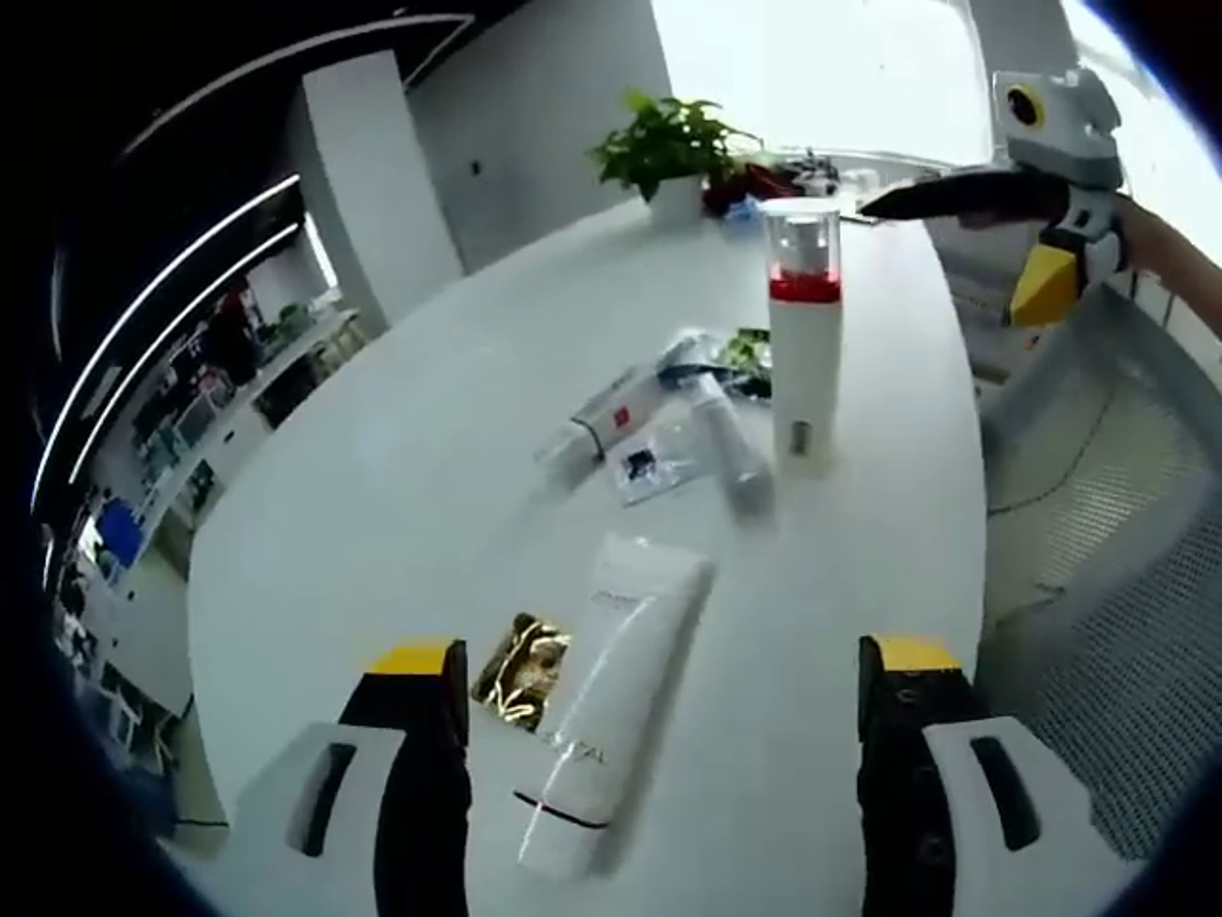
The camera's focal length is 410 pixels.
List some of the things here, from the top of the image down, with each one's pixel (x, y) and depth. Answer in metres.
- potted green plant: [671, 146], 0.661 m
- white bottle: [802, 235], 0.158 m
- green packet: [747, 350], 0.364 m
- clear plastic packet: [663, 457], 0.291 m
- white squeeze tube: [642, 595], 0.198 m
- gold foil packet: [516, 684], 0.192 m

